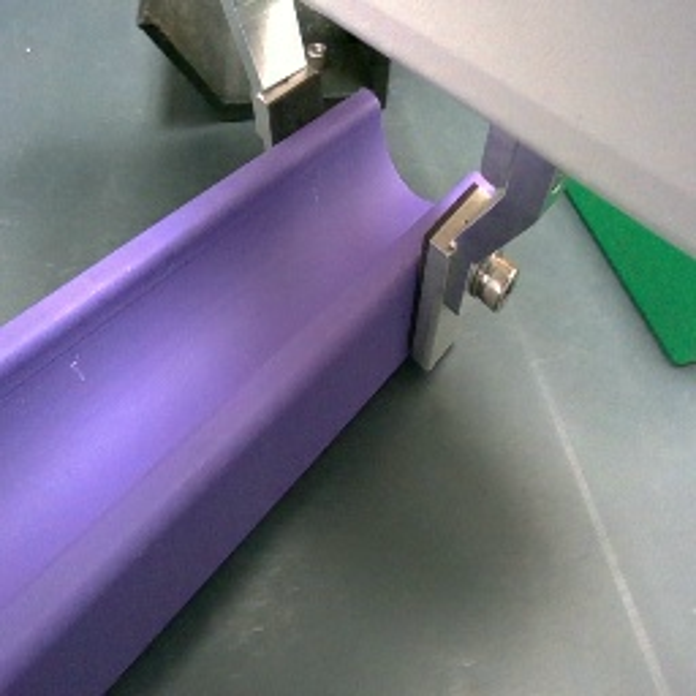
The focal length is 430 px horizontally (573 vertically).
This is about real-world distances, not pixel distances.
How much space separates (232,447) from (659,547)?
0.384 feet

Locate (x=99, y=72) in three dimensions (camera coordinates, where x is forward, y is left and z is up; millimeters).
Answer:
(212, 122, 105)

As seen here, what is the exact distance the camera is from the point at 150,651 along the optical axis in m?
0.101

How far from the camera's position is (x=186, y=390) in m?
0.123

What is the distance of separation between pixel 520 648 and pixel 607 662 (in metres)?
0.021

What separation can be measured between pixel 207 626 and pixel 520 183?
4.30 inches

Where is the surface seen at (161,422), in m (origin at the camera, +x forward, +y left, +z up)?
(0.119, 0.050, -0.016)

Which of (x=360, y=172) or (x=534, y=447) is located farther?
(x=360, y=172)

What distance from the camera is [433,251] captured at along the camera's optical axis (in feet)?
0.376

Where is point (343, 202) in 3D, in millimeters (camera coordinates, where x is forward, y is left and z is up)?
(159, -1, 41)

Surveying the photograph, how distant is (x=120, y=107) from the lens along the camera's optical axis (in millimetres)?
199

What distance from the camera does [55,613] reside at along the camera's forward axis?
7.8cm

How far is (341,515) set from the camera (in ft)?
0.384

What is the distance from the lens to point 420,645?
10.3 centimetres

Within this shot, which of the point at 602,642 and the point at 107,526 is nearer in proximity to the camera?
the point at 107,526

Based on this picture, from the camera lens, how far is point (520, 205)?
10.0 cm

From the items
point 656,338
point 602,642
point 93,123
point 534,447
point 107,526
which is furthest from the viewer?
point 93,123

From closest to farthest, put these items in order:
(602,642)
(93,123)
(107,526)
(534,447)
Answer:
1. (107,526)
2. (602,642)
3. (534,447)
4. (93,123)

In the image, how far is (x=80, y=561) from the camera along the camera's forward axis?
82mm

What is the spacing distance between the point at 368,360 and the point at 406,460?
0.082 feet

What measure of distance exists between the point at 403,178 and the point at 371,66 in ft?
0.166

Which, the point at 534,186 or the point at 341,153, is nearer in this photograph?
the point at 534,186

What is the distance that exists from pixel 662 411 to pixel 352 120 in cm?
12.9
